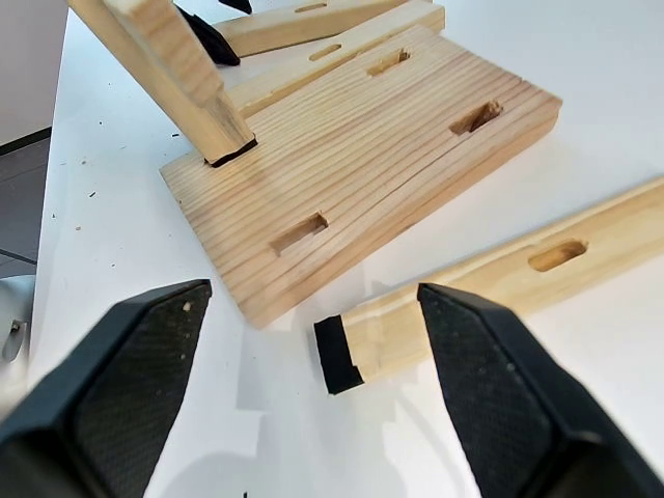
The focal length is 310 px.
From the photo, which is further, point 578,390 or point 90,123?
point 90,123

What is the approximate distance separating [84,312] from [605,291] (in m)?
0.30

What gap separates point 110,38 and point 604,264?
25.8cm

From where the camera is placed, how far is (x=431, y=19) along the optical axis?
0.26 metres

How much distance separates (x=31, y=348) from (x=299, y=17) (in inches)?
12.94

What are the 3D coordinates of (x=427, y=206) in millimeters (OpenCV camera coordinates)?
(59, -35, 183)

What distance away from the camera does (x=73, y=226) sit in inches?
9.13

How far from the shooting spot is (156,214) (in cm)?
22.7

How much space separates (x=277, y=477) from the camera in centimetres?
14.8

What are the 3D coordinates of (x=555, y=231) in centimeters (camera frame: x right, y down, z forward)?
(11.8, -1.9, 16.2)

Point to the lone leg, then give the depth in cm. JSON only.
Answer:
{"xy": [499, 275], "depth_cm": 15.6}

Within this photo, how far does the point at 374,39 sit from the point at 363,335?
0.774 ft

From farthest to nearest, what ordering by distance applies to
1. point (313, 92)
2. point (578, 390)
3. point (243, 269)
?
1. point (313, 92)
2. point (243, 269)
3. point (578, 390)

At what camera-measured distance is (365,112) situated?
0.21 m

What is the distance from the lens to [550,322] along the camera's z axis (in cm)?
16.1

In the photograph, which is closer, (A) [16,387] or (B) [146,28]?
(B) [146,28]

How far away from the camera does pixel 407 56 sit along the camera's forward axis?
23.6 cm

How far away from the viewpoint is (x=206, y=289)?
0.10m
